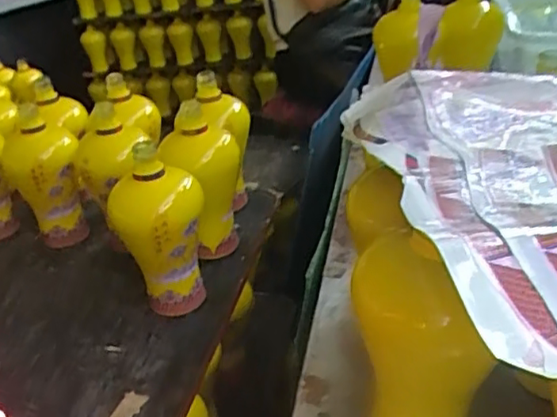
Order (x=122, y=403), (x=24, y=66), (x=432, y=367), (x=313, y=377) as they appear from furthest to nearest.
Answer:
(x=24, y=66)
(x=122, y=403)
(x=313, y=377)
(x=432, y=367)

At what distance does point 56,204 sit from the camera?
819mm

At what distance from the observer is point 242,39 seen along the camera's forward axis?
1345 mm

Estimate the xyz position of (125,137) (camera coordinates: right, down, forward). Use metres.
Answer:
(-0.186, -0.087, 0.743)

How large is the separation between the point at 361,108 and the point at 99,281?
0.439 m

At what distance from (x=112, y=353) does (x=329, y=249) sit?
0.864ft

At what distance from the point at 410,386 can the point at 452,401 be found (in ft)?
0.090

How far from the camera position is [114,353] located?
0.669 metres

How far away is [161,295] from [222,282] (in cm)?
11.6

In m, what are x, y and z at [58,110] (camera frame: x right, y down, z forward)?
(-0.314, -0.140, 0.864)

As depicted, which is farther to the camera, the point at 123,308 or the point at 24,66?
the point at 24,66

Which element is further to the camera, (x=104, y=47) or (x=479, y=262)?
(x=104, y=47)

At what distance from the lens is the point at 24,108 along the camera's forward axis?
785 mm

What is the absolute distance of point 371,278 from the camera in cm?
40.7

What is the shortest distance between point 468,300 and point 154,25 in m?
1.300

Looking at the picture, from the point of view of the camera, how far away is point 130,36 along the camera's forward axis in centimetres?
152.6

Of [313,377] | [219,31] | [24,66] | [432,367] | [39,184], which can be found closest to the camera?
[432,367]

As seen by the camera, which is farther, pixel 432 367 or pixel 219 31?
pixel 219 31

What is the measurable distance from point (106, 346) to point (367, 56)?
0.626m

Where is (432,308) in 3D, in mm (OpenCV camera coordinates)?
(92, 61, 380)

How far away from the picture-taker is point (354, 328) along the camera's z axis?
586mm

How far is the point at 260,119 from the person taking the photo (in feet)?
4.645

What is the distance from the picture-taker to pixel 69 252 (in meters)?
0.858
